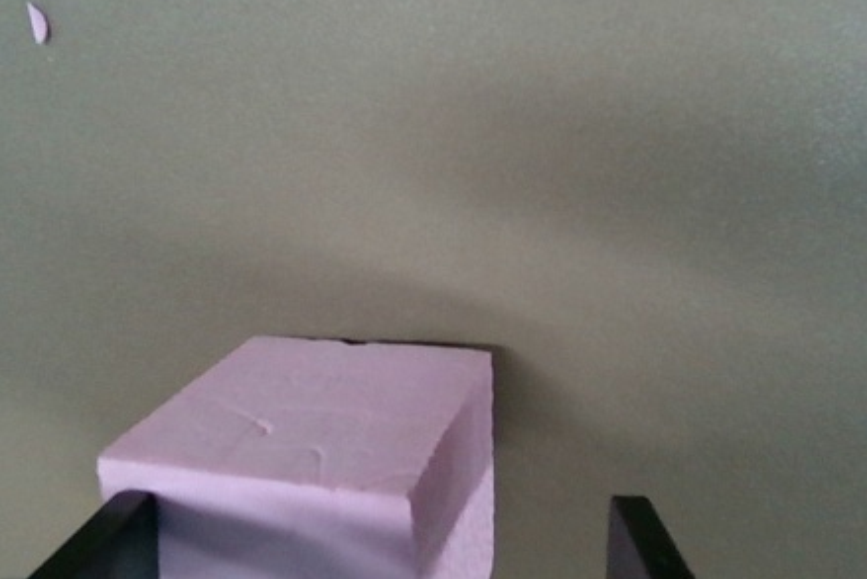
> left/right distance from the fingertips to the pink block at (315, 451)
Left 1.2 cm.
